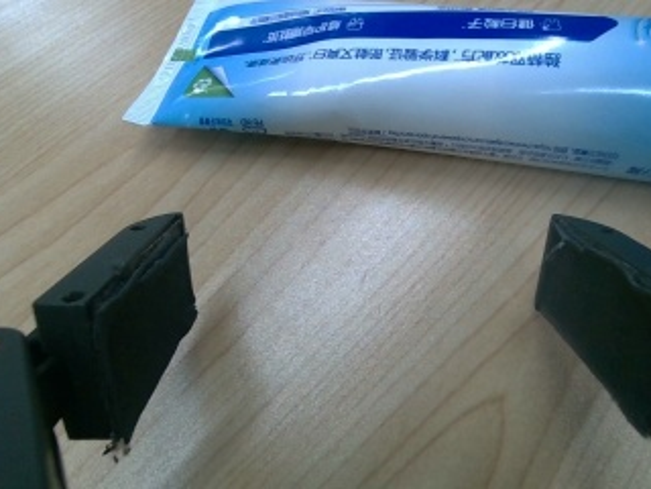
distance from camera to the point at x=332, y=420?
Options: 0.052m | 0.190m | 0.027m | 0.099m
0.099m

distance from camera to the point at x=125, y=351?
Options: 0.062m | 0.103m
0.062m

distance from camera to the point at x=332, y=180?
Options: 0.016m | 0.125m | 0.032m | 0.064m
0.125m

distance from camera to the point at x=306, y=33?
Options: 0.192m | 0.119m | 0.310m | 0.074m
0.119m

distance from camera to the point at x=430, y=164?
Options: 0.083m | 0.126m | 0.190m
0.126m

